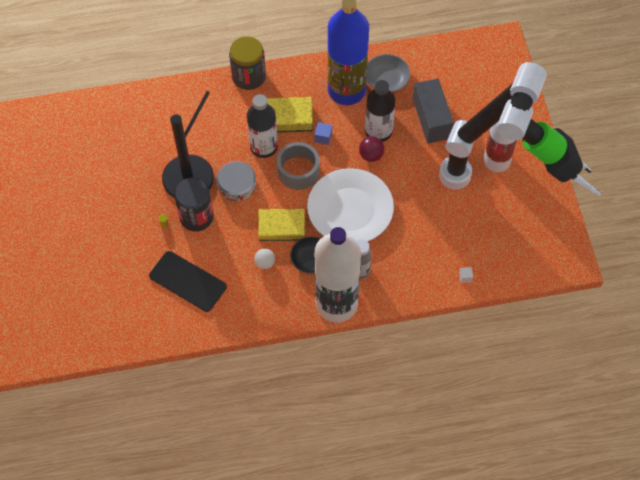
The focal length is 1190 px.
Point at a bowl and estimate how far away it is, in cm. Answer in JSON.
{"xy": [388, 71], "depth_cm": 271.8}
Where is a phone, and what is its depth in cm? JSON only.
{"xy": [188, 281], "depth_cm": 247.4}
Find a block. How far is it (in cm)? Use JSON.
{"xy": [432, 110], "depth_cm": 259.5}
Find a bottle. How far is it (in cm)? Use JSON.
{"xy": [347, 54], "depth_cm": 250.8}
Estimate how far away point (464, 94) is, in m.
2.693
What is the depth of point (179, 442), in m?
3.157
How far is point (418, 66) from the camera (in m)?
2.728
